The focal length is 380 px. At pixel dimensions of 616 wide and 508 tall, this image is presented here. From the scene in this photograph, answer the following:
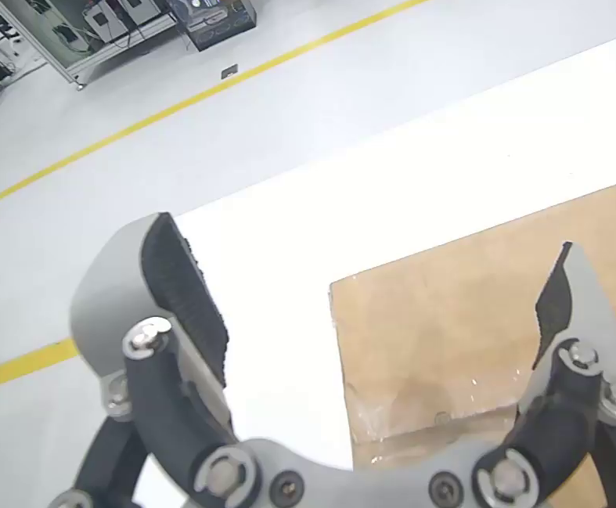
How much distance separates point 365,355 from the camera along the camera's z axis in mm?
257

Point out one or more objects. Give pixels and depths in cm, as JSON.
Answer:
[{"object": "table", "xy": [383, 147], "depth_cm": 58.3}]

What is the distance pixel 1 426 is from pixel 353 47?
2262 mm

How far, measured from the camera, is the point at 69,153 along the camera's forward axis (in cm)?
260.3

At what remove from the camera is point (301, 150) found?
1640mm

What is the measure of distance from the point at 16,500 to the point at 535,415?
178.2 cm

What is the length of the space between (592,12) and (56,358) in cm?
264.7

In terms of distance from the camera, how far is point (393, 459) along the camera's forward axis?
0.217m

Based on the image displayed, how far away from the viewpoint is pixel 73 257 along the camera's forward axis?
6.301 feet

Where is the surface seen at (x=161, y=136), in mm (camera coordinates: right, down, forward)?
(-827, -667, 2212)

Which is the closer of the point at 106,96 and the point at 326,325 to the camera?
the point at 326,325

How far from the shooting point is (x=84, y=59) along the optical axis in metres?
3.045

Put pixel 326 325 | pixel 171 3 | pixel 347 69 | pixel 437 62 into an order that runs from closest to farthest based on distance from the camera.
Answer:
pixel 326 325, pixel 437 62, pixel 347 69, pixel 171 3

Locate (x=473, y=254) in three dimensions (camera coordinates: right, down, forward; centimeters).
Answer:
(11.7, 0.1, 25.3)

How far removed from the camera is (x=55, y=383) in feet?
5.026

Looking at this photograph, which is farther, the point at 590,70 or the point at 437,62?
the point at 437,62

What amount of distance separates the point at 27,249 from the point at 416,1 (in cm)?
249.8

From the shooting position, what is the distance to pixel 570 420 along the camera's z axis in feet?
0.213
